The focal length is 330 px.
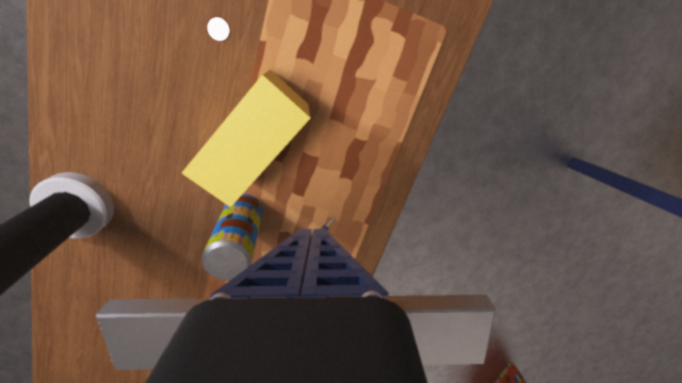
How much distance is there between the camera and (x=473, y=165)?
152.1 cm

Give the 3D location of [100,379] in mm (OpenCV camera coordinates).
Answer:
(-426, 333, 583)

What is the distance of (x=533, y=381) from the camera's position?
2.223 m

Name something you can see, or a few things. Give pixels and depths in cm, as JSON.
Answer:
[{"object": "block", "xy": [248, 138], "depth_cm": 34.6}, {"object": "can", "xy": [233, 238], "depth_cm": 36.1}, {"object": "coin", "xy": [218, 29], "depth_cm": 38.7}]

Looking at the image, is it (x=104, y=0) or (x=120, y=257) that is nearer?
(x=104, y=0)

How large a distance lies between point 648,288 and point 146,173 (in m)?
2.699

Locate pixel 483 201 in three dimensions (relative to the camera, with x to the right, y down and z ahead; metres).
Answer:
(0.695, 0.049, 1.606)

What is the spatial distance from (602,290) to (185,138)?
241.5 centimetres

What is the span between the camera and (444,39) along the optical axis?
423mm

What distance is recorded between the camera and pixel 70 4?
0.363m

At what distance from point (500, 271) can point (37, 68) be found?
1961 mm

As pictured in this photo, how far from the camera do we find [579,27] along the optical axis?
132.8cm

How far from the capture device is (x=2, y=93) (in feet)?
3.884

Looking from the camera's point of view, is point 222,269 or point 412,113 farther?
point 412,113

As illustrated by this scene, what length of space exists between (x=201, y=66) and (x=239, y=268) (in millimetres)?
249

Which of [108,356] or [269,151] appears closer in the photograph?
[269,151]

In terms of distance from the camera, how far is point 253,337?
60mm

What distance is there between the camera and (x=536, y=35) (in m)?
1.322
